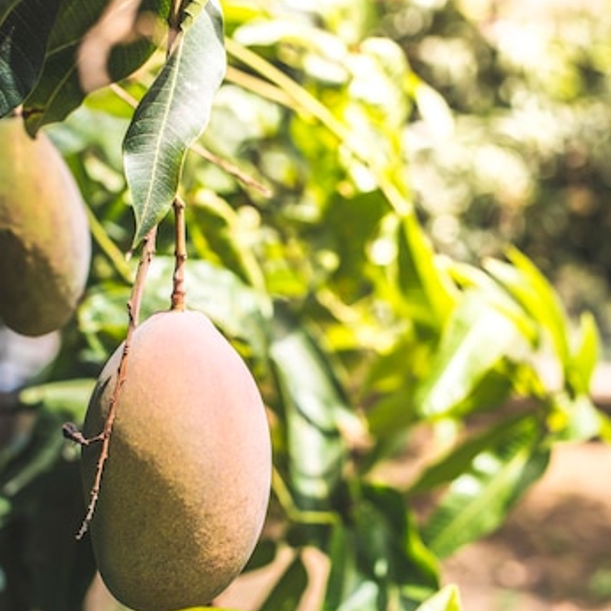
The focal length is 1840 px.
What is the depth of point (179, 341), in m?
0.741
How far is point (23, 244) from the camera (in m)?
0.869
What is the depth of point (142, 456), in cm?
71.3
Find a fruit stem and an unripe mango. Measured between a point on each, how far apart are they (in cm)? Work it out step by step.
Fruit stem: at (119, 382), depth ~ 69.4 cm
Unripe mango: at (177, 467), depth ~ 71.5 cm
Difference across the image ~ 3.9 cm
Depth difference = 71.5 - 69.4 = 2.1 cm
Straight-line distance = sqrt(difference across the image**2 + depth difference**2) = sqrt(3.9**2 + 2.1**2) = 4.4 cm
